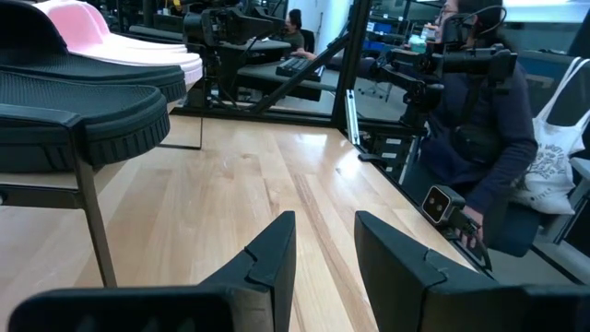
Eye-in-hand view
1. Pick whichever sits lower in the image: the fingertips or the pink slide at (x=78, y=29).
The fingertips are lower in the image.
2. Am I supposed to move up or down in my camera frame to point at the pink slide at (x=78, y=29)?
In the gripper's camera frame, the direction toward the pink slide at (x=78, y=29) is up.
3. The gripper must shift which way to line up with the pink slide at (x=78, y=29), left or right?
In this image, the pink slide at (x=78, y=29) sits on the gripper's left.
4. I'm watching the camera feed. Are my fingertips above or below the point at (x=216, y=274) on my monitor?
In the shot, the fingertips are above the point at (x=216, y=274).
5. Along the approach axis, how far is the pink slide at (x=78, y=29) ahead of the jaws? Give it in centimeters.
To be level with the pink slide at (x=78, y=29), the gripper must still advance 25.2 cm.
